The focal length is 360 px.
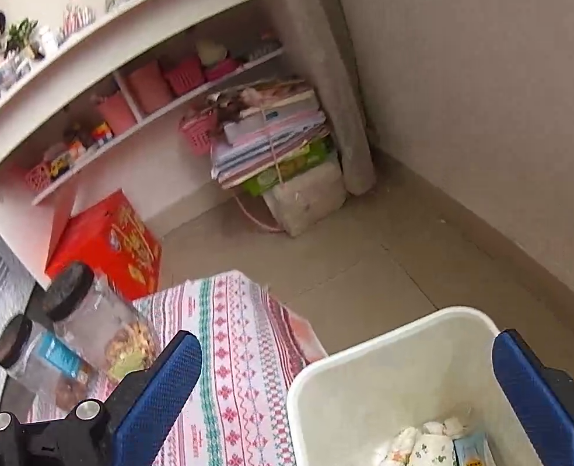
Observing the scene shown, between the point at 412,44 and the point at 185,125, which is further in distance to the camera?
the point at 185,125

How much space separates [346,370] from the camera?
1.186 ft

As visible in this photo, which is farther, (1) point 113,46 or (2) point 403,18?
(1) point 113,46

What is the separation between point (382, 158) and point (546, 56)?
0.695 m

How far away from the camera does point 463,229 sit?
0.741m

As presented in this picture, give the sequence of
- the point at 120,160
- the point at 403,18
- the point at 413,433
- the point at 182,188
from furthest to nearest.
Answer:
the point at 182,188 > the point at 120,160 > the point at 403,18 > the point at 413,433

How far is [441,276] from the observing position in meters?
0.704

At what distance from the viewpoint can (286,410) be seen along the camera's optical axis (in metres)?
0.345

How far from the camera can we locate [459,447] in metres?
0.402

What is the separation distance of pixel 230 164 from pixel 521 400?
89.3cm

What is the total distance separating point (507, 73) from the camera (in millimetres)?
399

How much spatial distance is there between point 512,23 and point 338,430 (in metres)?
0.572

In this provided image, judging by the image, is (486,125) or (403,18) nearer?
(486,125)

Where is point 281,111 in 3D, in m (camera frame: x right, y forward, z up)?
(-0.021, 0.886, 0.309)

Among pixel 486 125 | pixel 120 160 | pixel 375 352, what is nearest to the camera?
pixel 375 352

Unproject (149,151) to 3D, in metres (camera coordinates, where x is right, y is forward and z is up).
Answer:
(-0.510, 1.225, 0.292)

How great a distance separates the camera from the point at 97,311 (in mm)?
409

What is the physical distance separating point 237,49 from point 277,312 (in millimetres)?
820

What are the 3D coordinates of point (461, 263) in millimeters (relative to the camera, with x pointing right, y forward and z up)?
(369, 702, -66)

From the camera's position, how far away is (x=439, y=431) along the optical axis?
0.437 m

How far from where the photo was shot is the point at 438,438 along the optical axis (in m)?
0.423

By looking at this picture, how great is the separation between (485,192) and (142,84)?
0.985 meters

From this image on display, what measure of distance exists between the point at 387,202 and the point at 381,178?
111 mm
